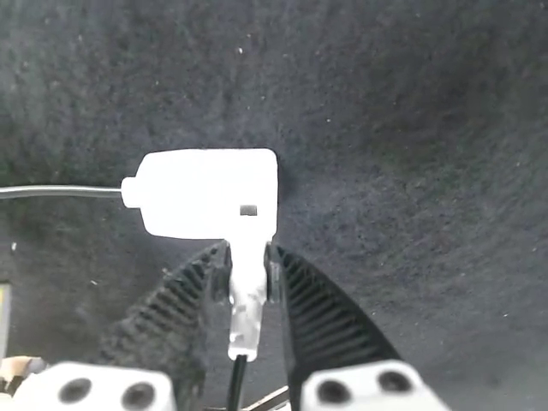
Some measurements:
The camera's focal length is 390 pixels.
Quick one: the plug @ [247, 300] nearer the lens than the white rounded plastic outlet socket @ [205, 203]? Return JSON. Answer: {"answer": true}
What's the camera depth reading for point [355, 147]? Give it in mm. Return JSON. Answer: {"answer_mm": 142}
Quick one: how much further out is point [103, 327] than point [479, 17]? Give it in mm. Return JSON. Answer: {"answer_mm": 100}
